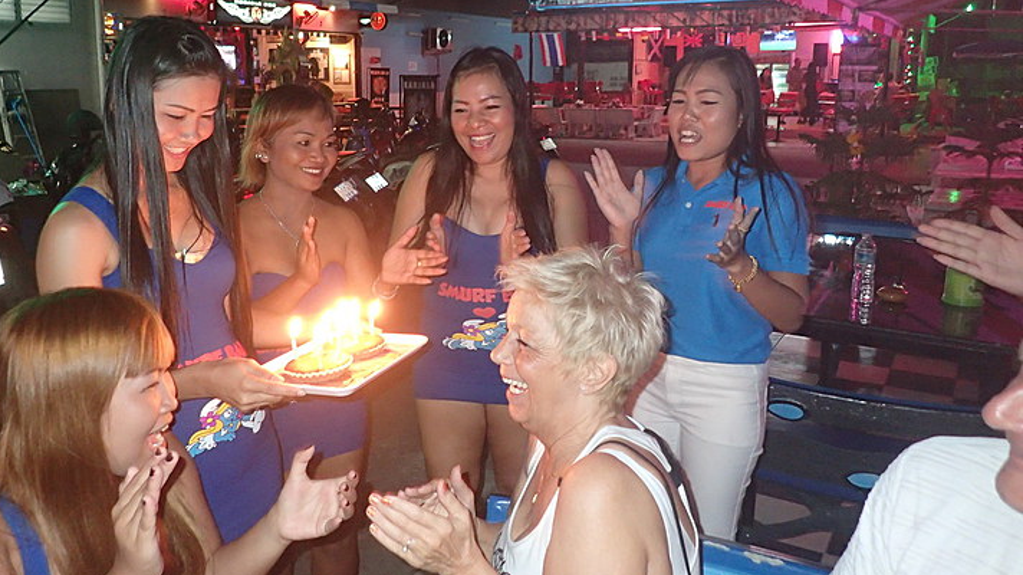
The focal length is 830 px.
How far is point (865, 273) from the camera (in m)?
2.37
